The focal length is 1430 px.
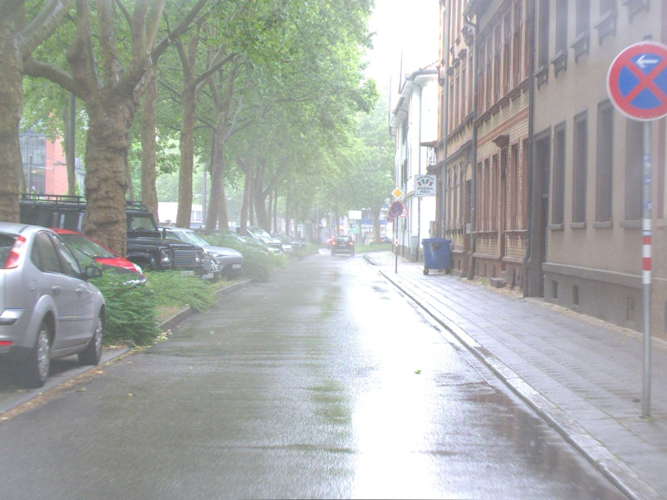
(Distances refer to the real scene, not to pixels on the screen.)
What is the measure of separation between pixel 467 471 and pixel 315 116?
5204 cm

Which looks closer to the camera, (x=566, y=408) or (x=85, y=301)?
(x=566, y=408)

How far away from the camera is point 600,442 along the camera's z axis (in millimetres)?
10389

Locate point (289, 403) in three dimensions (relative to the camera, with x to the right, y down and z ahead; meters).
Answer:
(-0.37, 1.29, 12.10)

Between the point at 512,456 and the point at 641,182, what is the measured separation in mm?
11722

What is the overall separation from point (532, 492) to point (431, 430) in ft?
8.77

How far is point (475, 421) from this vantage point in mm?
11237

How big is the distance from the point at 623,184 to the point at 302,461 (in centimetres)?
1510

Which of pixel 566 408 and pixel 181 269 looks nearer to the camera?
pixel 566 408

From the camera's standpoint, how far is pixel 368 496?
788 centimetres

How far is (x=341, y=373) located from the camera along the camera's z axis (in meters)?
14.5

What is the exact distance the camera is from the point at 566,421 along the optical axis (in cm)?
1103

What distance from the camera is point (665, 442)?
1011 cm

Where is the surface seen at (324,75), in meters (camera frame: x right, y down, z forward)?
(-0.33, -6.73, 55.49)

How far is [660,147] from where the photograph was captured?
19387 mm

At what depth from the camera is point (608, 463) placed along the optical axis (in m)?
9.18

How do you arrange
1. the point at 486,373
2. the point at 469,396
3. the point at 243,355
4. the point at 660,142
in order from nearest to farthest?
the point at 469,396, the point at 486,373, the point at 243,355, the point at 660,142

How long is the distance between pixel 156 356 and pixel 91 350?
1.23m

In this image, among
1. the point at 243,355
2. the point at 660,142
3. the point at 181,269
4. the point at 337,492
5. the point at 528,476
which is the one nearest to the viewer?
the point at 337,492

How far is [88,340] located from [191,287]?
38.4 ft

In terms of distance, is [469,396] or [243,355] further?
[243,355]

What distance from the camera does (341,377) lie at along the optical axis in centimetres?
1425

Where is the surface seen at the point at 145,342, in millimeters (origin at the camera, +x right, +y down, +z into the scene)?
(-2413, 1180, 18344)
